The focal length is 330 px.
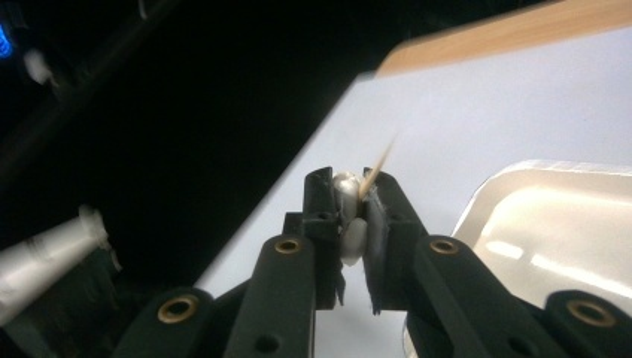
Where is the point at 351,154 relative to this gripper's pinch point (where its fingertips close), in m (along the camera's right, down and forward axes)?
(0.036, -0.037, 0.297)

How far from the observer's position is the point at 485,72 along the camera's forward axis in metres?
0.33

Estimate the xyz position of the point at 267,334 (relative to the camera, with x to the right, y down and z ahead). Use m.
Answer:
(-0.008, 0.025, 0.051)

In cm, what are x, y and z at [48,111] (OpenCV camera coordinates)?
(-60.2, -15.2, 72.4)

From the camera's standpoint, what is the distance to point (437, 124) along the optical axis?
33.1cm

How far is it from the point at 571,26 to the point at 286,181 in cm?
37.3

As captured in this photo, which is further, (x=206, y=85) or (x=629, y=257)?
(x=206, y=85)

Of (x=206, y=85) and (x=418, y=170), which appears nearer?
(x=418, y=170)

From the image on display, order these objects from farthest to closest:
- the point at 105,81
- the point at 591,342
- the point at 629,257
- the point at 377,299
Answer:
the point at 105,81
the point at 629,257
the point at 377,299
the point at 591,342

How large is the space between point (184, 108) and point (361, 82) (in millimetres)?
497

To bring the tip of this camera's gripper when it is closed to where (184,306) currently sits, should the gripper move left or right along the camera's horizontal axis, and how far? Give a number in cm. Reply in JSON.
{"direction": "left", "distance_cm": 3.3}

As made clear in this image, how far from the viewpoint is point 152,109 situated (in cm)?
78.8

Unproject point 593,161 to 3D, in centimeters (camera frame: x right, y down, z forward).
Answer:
(17.7, -1.1, 20.4)

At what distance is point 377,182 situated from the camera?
113 millimetres

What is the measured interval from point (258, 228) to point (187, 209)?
453 mm

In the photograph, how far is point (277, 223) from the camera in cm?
42.4

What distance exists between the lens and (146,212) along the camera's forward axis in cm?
79.8

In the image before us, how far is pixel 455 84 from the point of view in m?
0.35

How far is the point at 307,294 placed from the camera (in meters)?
0.06

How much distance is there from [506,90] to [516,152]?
0.08 metres

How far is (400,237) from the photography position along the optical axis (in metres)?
0.08

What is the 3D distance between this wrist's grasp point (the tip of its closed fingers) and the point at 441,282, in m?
0.05

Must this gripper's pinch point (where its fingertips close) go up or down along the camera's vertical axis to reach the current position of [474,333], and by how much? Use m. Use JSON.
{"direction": "down", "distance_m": 0.017}

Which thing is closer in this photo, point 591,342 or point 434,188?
point 591,342

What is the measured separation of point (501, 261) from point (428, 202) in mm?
83

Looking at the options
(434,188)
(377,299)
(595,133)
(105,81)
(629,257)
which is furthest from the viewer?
(105,81)

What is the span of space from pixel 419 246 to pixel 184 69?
34.09 inches
